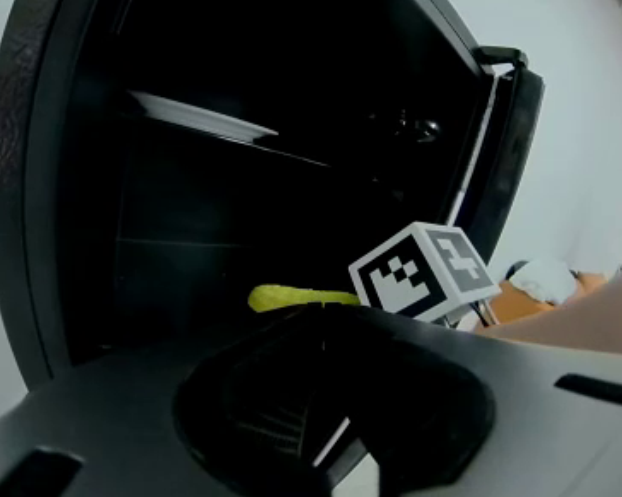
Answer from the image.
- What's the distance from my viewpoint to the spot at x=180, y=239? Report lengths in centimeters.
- Close to 43.2 centimeters.
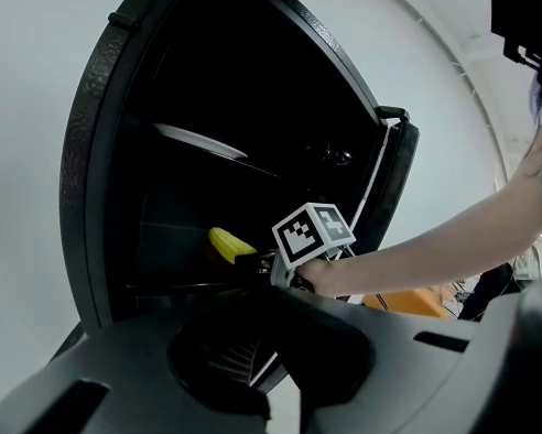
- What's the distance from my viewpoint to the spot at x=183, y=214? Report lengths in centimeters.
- Close to 40.9 centimeters.
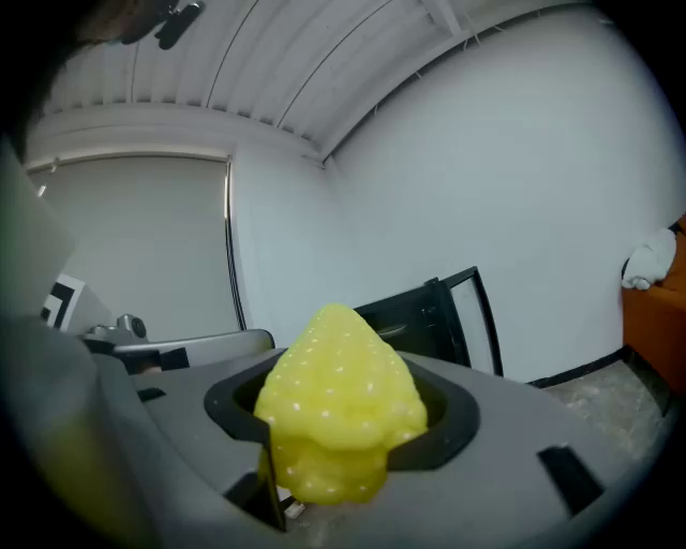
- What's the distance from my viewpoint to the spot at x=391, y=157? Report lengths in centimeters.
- Close to 123.5 centimeters.
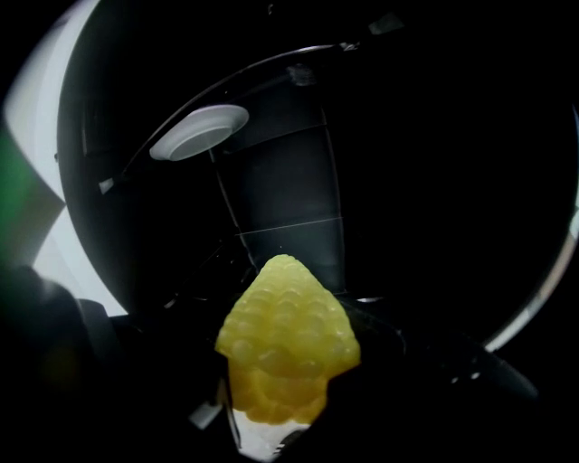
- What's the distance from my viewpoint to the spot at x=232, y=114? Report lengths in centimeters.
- Close to 14.1 centimeters.
